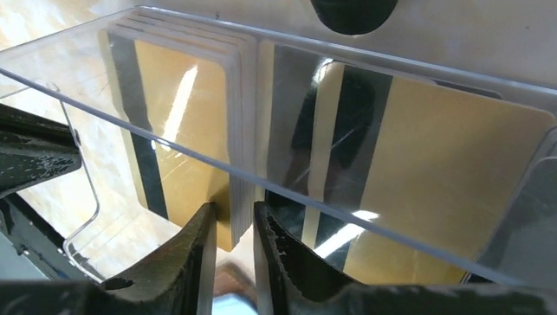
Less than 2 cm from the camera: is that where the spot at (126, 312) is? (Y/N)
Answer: N.
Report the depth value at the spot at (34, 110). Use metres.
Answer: Around 0.232 m.
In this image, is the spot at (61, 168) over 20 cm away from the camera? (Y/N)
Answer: N.
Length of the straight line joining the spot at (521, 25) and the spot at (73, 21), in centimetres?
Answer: Around 17.1 cm.
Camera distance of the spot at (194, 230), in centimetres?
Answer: Around 10.8 cm.
